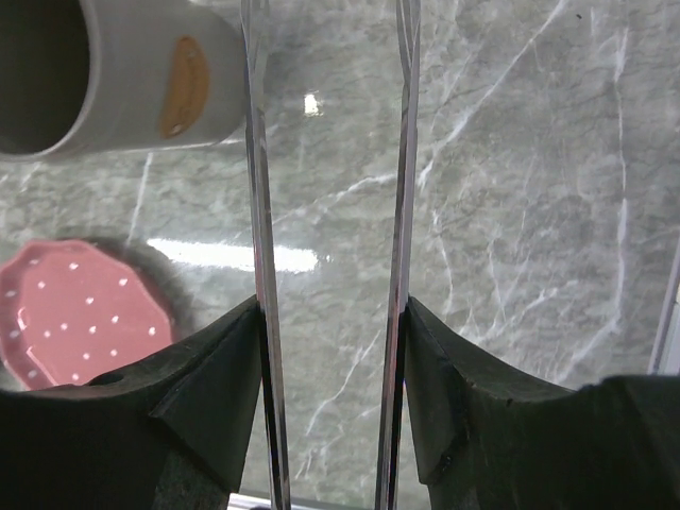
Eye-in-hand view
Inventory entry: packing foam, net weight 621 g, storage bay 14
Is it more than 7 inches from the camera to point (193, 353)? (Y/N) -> N.
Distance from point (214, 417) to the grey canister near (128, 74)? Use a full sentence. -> The vector from the grey canister near (128, 74) to point (214, 417) has a length of 6.6 inches.
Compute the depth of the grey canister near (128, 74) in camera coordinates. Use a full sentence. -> From the lens, the grey canister near (128, 74) is about 7.4 inches away.
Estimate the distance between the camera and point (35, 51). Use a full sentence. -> The scene depth at point (35, 51) is 9.8 inches.
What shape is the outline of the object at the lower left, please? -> Roughly round with a scalloped edge
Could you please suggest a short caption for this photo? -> Gripper above a marbled surface
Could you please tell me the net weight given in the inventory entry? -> 621 g
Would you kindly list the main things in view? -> Grey container, pink perforated disc, gripper fingers, marbled surface
